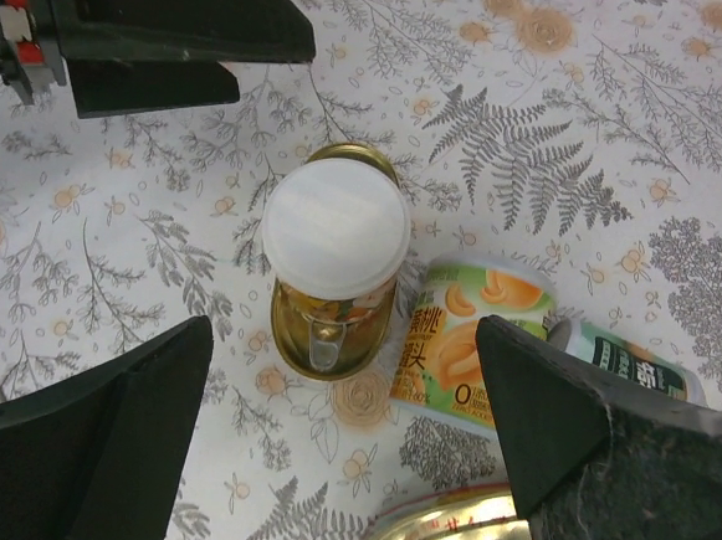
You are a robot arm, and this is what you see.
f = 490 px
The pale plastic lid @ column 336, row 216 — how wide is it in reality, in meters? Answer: 0.064 m
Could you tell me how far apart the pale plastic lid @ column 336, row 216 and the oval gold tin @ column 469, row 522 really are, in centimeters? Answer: 16.9 cm
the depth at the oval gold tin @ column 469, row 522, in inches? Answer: 9.6 in
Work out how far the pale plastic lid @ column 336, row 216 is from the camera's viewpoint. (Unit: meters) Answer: 0.213 m
